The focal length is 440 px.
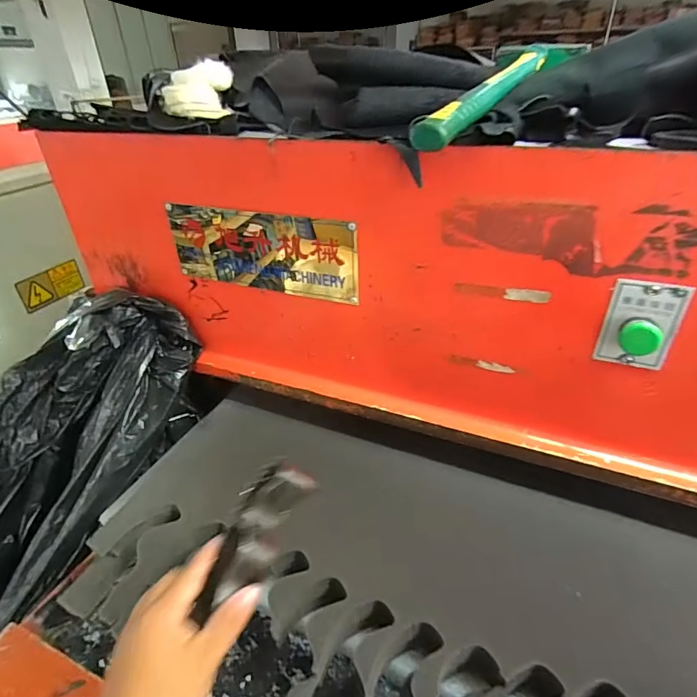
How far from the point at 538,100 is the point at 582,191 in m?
0.119

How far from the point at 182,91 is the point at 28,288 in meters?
0.739

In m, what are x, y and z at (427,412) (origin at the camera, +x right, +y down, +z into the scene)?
(0.103, 0.084, 0.564)

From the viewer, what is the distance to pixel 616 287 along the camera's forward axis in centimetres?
41.1

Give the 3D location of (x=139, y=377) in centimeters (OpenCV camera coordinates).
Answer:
(-30.7, 4.2, 64.0)

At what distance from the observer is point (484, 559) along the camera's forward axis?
58.3 cm

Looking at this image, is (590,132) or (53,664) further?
(53,664)

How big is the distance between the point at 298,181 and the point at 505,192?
218mm

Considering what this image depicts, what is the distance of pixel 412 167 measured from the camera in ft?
1.340

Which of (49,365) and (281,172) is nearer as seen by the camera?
(281,172)

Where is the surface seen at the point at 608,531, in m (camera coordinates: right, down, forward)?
(0.318, 0.224, 0.531)

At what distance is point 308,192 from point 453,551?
0.508 m

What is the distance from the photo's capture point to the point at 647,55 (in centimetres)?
39.3

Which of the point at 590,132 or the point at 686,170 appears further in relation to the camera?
the point at 590,132

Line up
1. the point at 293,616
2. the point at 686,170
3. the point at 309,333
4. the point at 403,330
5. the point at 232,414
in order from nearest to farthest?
1. the point at 686,170
2. the point at 293,616
3. the point at 403,330
4. the point at 309,333
5. the point at 232,414

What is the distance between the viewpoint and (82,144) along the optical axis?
581 millimetres

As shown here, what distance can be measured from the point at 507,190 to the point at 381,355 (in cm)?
24.6

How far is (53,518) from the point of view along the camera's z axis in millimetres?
598

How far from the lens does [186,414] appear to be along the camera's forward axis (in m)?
0.727

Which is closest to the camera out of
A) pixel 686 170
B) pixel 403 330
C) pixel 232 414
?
pixel 686 170

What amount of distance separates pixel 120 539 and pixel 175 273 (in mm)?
363

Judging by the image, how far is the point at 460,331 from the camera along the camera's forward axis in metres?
0.505

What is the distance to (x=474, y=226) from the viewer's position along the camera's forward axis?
43.5 cm
